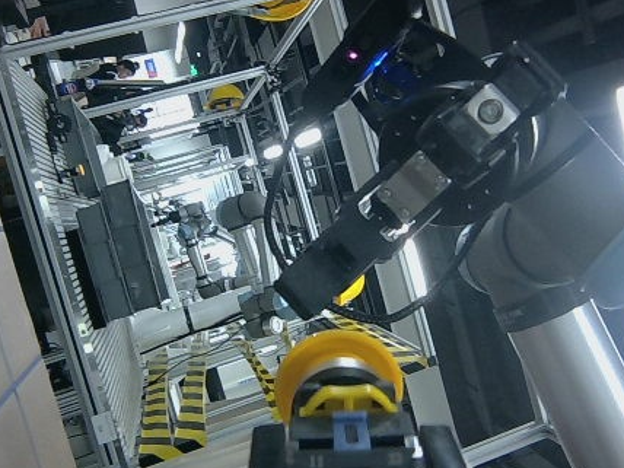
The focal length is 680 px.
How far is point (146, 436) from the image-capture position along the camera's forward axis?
2.02 m

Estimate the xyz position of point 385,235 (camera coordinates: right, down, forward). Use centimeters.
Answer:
(3.3, 0.1, 30.2)

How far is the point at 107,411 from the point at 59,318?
283mm

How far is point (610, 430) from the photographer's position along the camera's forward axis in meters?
0.53

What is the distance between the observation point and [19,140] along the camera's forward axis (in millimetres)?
1688

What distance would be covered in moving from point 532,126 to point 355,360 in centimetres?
24.5

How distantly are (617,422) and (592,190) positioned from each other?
0.21 metres

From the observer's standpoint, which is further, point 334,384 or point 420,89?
point 420,89

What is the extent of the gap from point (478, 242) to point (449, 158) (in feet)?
0.89

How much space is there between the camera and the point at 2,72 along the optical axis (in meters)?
1.70

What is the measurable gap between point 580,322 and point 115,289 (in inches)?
61.35

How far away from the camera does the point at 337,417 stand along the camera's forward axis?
0.16 meters

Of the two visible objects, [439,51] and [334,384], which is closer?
[334,384]

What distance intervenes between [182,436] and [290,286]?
69.65 inches

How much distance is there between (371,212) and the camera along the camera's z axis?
0.987 ft

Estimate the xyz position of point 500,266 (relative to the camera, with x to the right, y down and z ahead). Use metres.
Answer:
(0.143, 0.024, 0.518)

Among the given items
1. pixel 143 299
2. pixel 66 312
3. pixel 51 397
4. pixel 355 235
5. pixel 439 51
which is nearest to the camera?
pixel 355 235

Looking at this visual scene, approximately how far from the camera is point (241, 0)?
1.75m

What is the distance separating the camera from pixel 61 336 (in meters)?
1.75

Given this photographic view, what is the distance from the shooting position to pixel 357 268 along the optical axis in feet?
1.01

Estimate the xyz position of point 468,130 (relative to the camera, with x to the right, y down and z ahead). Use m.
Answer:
(0.060, -0.040, 0.261)

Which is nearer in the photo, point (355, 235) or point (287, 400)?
point (287, 400)

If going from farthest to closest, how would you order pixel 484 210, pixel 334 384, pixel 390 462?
pixel 484 210 → pixel 334 384 → pixel 390 462
